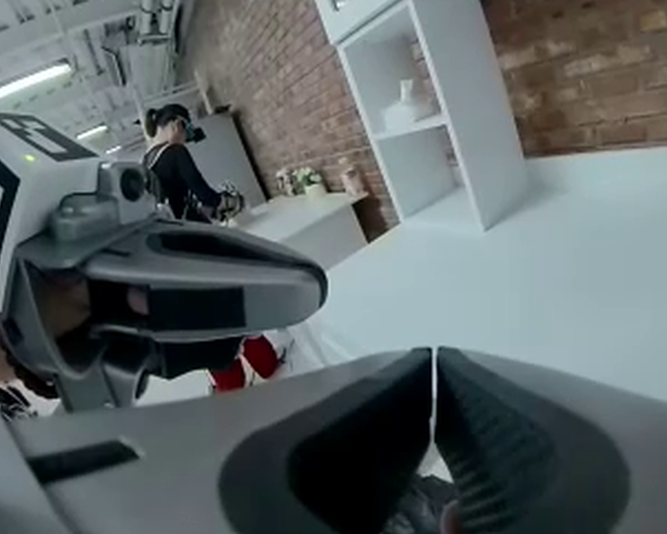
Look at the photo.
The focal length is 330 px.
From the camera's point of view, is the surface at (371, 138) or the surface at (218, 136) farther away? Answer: The surface at (218, 136).
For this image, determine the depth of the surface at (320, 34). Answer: 122.9 cm.
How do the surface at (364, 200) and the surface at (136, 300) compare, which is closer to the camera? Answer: The surface at (136, 300).
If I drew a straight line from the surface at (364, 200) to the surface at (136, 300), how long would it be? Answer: 150.6 cm.
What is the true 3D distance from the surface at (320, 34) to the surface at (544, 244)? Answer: 127.5 cm.
